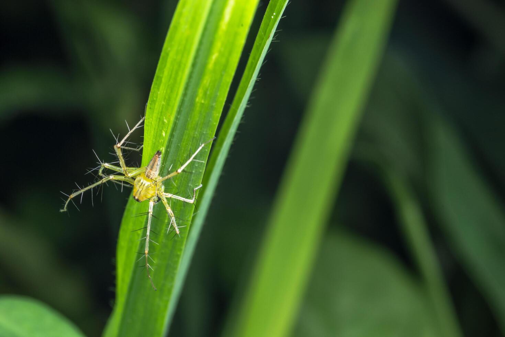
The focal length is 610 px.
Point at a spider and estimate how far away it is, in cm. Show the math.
Pixel: (143, 185)
Opposite edges: (114, 149), (179, 231)
Apparent span = √((179 - 114)² + (231 - 149)²) = 105 px
Physical span ≈ 1.4 cm
Depth = focal length · physical span / apparent span = 610 · 1.4 / 105 = 8.1 cm
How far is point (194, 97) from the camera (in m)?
0.063
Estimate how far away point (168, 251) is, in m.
0.068
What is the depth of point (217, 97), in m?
0.062
